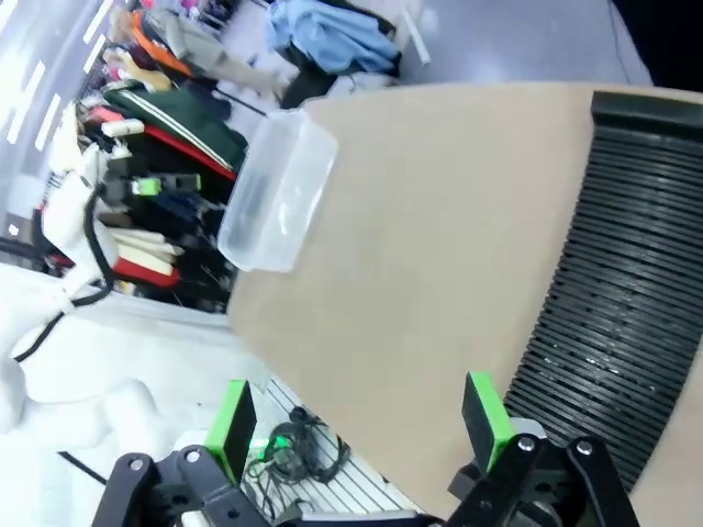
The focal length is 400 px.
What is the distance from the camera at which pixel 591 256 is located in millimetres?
361

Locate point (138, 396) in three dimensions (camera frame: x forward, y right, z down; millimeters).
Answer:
(784, -488, 283)

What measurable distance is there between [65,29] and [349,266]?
5.839 meters

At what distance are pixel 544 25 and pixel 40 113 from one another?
643.2 centimetres

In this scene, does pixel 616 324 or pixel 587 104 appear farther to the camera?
pixel 587 104

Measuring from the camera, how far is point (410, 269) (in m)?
0.572

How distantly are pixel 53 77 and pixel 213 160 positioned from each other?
5049 millimetres

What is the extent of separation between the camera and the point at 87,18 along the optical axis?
4.162 metres

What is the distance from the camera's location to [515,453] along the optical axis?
3.59 inches

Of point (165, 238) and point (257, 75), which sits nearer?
point (165, 238)

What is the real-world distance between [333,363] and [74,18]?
6.060m

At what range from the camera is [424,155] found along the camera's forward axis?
1.969 feet

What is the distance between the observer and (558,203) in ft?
1.379

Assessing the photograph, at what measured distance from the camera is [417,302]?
1.793 ft

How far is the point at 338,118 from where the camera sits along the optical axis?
808 millimetres

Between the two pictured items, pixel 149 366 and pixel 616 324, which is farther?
pixel 149 366

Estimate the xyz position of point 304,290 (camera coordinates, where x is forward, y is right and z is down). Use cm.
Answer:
(74.9, -9.1, 3.3)
